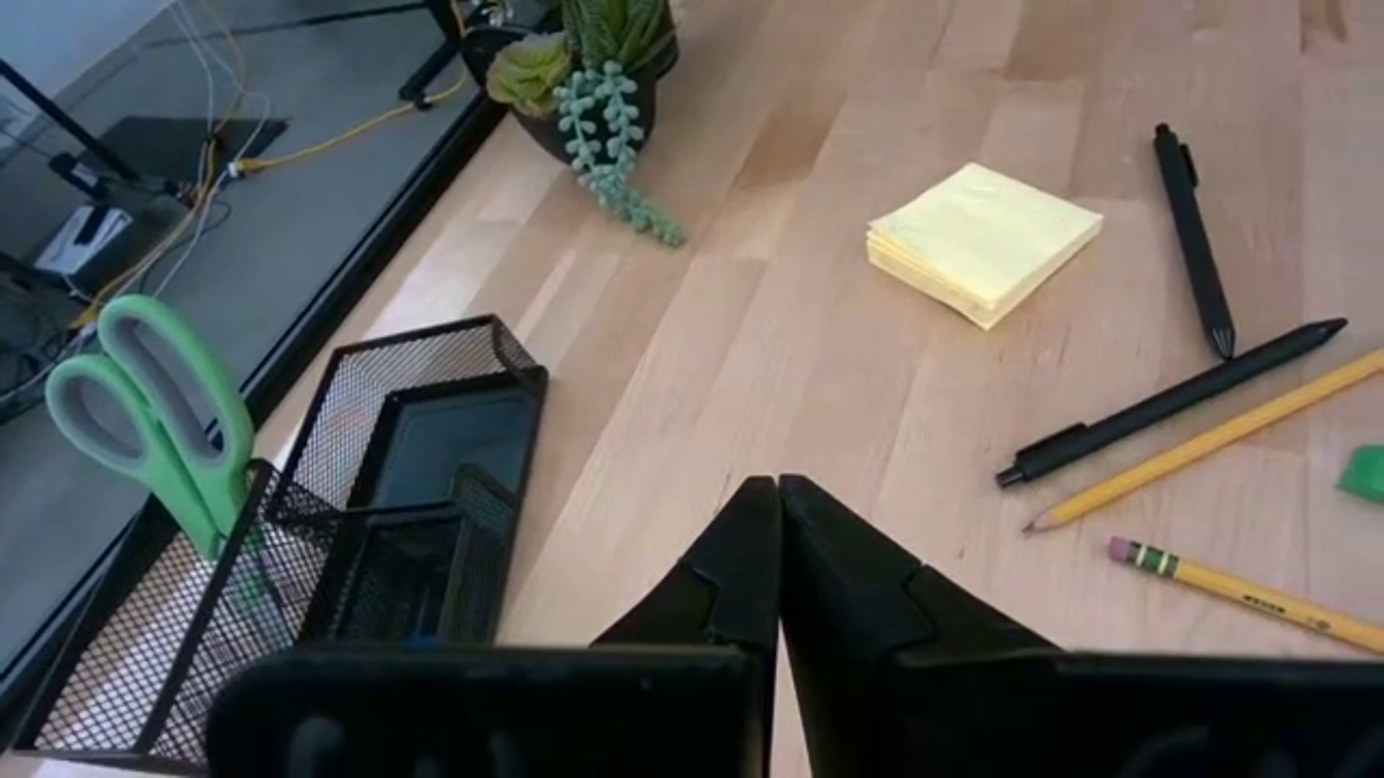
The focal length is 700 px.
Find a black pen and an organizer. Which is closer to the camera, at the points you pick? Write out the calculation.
Black pen: at (1084, 439), depth ~ 27.1 cm
Organizer: at (368, 552), depth ~ 31.5 cm
Depths: 27.1 < 31.5
Closer: black pen
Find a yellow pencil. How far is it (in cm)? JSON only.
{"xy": [1147, 467], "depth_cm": 26.0}
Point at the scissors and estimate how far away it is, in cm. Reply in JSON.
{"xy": [189, 467], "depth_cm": 26.0}
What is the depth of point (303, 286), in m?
2.22
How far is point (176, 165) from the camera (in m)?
3.03
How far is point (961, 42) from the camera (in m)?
0.46
